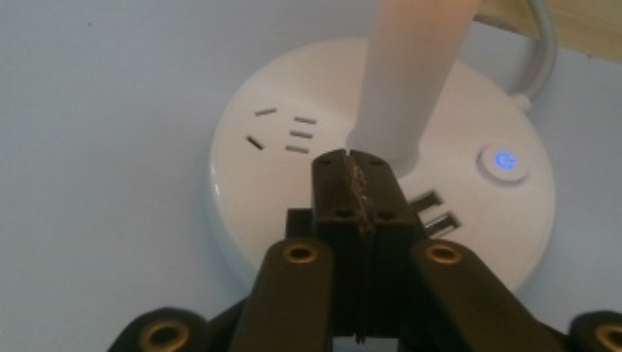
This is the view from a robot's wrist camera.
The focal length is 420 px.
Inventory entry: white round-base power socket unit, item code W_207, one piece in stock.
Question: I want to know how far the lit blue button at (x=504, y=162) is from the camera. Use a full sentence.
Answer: The depth of the lit blue button at (x=504, y=162) is 13.9 cm.

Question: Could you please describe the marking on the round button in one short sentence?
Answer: It has a glowing blue power symbol on it.

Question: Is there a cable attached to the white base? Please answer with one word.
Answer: Yes

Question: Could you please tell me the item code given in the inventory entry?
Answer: The item code is W_207.

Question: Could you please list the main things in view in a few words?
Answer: Gripper, white round base with sockets, upright stem, button, cable

